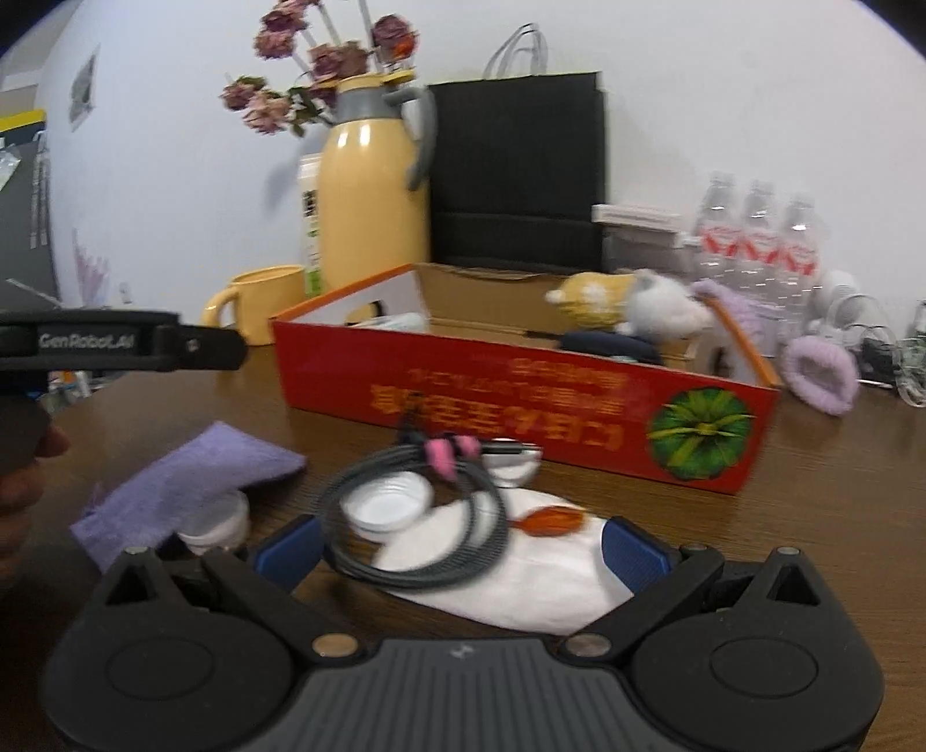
The white cloth near (551, 586) — depth? Use cm. Looks like 15.5 centimeters.
How far should the jaws open to grab the white lid near (390, 502)? Use cm. I'd put it at 4.3 centimeters.
Which one is more in the foreground, the purple cloth near (223, 460) or the white lid near (390, 502)? The closer one is the white lid.
Please tell me the depth of the box near (490, 372) as seen from the camera. Use cm. 23.7 centimeters or so.
